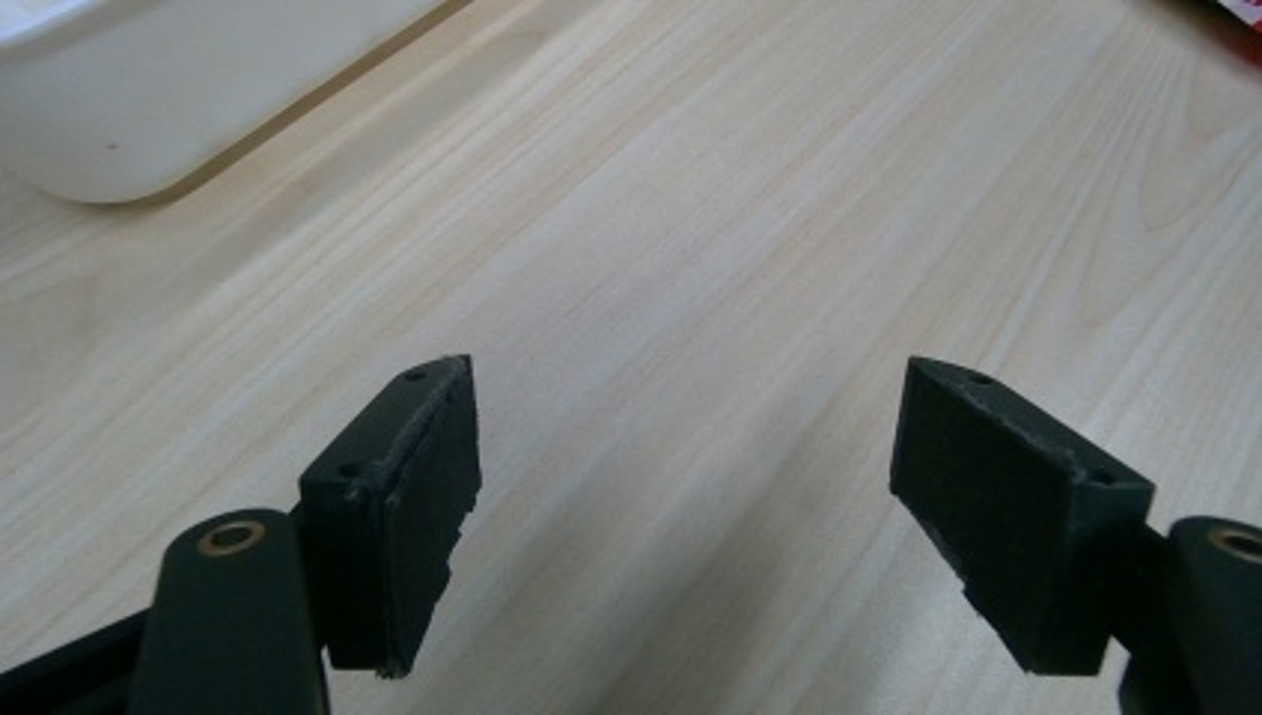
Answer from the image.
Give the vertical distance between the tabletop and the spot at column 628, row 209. 0.0 centimeters
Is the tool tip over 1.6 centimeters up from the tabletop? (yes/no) yes
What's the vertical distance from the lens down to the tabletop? 13.3 centimeters
